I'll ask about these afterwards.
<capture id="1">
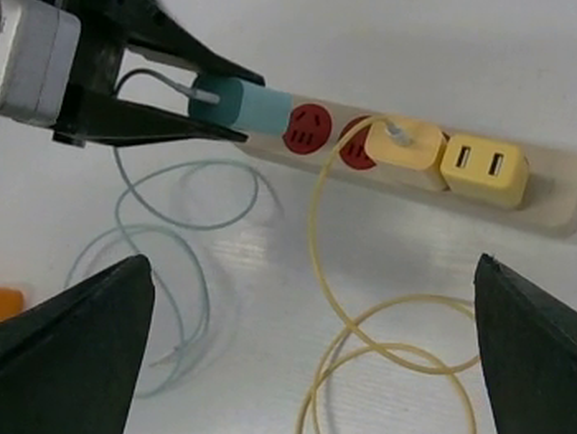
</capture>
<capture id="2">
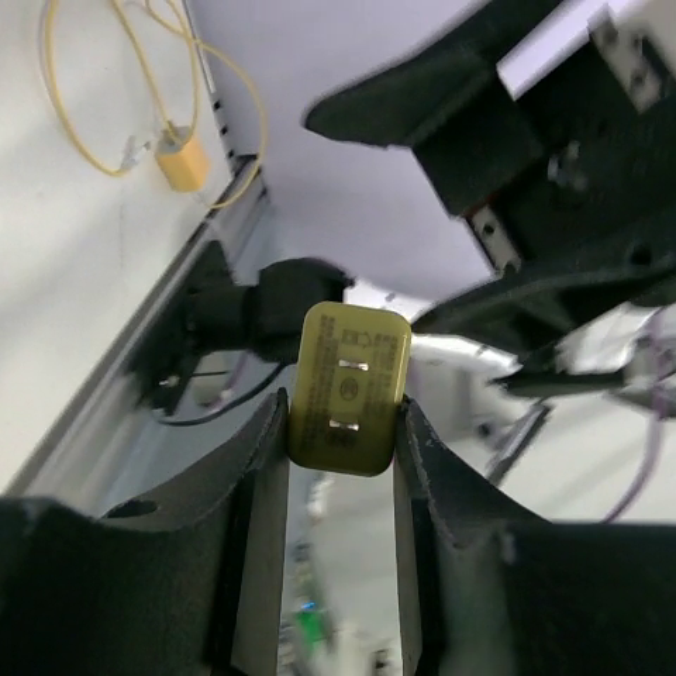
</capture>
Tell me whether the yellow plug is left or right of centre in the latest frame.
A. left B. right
A. left
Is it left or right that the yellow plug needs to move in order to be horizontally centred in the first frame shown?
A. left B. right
A. left
